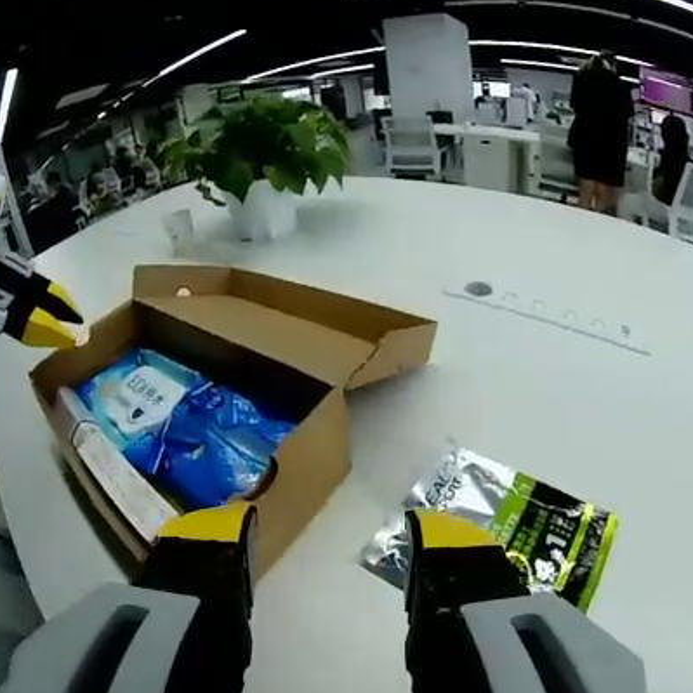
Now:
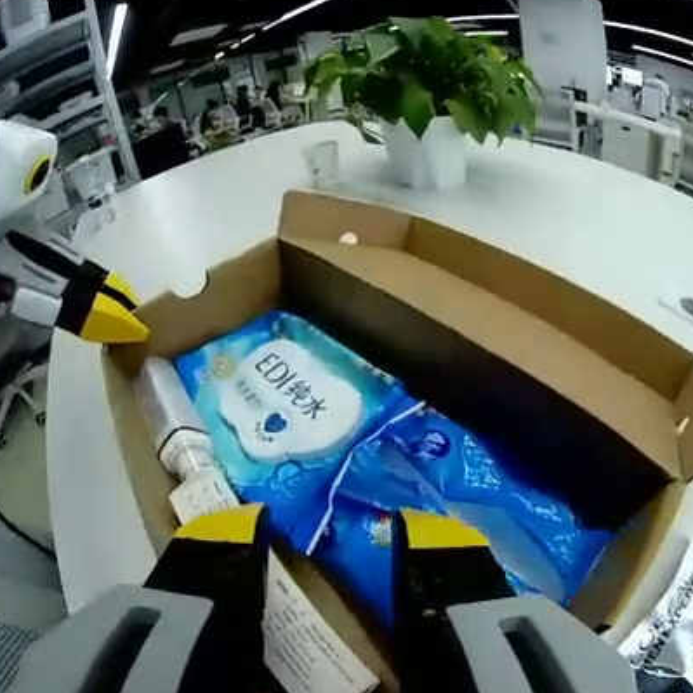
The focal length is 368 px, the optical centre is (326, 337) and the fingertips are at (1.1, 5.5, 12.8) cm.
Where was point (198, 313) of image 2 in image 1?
[87, 356]
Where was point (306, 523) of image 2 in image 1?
[152, 457]
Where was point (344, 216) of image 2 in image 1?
[179, 277]
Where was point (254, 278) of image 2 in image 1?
[119, 329]
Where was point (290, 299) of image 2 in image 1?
[147, 340]
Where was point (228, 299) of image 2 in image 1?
[105, 345]
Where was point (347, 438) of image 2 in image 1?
[173, 409]
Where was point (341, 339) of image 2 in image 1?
[175, 358]
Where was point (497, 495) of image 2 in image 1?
[253, 424]
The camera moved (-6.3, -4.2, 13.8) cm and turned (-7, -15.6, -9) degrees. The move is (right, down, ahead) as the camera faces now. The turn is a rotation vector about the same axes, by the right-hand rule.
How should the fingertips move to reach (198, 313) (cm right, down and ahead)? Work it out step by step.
Match in image 1: (87, 356)
Lens distortion: too large to triangulate
Estimated depth ≈ 26.1 cm
Right of the camera ≈ -9.5 cm
Down from the camera ≈ -1.8 cm
From the fingertips = (right, down, depth) − fingertips = (-9.5, -1.8, 26.1) − (1.1, 5.5, 12.8) = (-10.6, -7.3, 13.3) cm
Between the fingers? no
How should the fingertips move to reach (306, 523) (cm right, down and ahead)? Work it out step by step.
Match in image 1: (152, 457)
Lens distortion: large, but it has little effect on this depth
Corrected for the turn = (152, 457) rotated by (7, 15.6, 9) degrees = (255, 383)
Disparity in y = 383 − 523 = -140 px
Pixels from centre = 383 − 337 = 46 px
Depth = (focal length × move down − pixels from centre × move ahead) / disparity = (368 × (-4.2) − 46 × 13.8) / (-140) = (-1545.6 − 634.8) / (-140) = -2180.4 / (-140) = 15.6 cm
Right of the camera ≈ -0.9 cm
Down from the camera ≈ 8.7 cm
From the fingertips = (right, down, depth) − fingertips = (-0.9, 8.7, 15.6) − (1.1, 5.5, 12.8) = (-2.0, 3.2, 2.8) cm
Between the fingers? no
